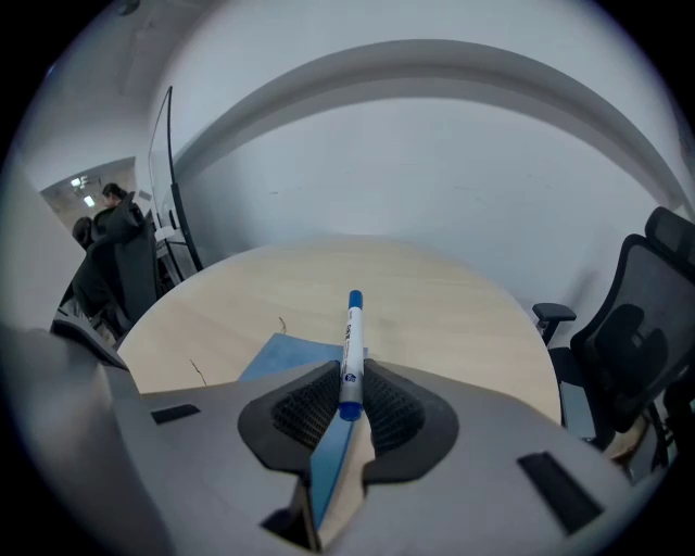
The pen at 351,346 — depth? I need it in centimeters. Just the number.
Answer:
13
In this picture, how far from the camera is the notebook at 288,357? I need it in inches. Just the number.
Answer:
8
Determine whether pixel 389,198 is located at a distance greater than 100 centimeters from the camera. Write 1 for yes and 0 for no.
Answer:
0
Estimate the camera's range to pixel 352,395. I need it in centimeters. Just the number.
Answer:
10
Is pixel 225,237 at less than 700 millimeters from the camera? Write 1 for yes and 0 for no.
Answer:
0
